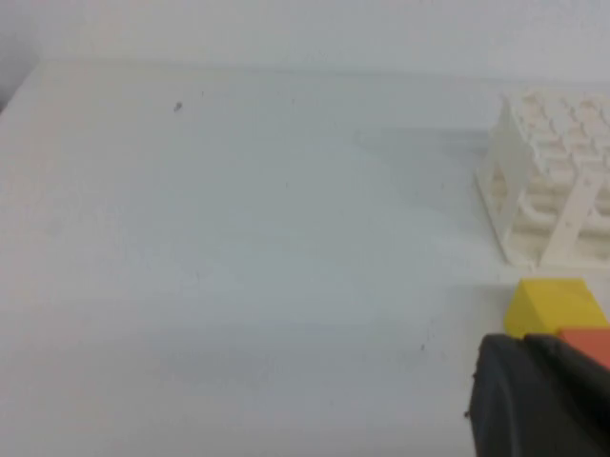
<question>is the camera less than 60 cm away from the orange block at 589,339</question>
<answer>Yes.</answer>
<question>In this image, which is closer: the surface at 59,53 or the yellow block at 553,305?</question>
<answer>yellow block at 553,305</answer>
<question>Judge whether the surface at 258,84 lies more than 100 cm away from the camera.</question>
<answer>No.</answer>
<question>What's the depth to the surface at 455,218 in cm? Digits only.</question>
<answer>39.1</answer>
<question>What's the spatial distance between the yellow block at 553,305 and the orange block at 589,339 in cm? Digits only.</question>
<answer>2.7</answer>
